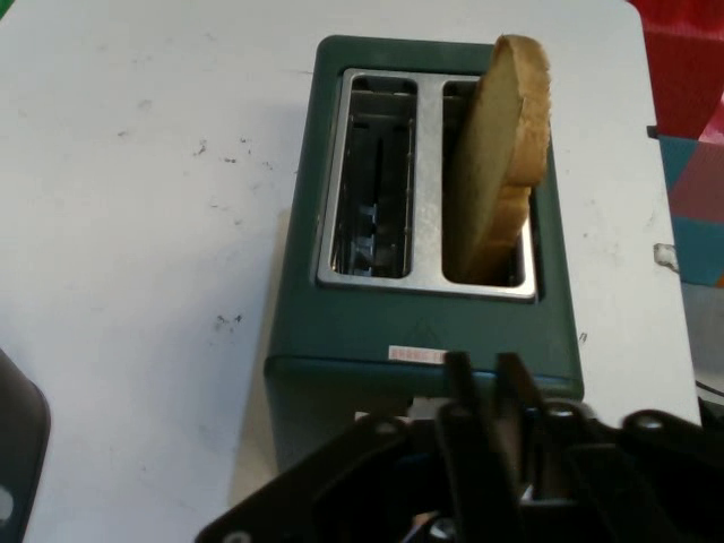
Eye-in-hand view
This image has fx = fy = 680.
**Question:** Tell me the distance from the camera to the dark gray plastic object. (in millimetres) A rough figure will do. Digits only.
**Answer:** 385

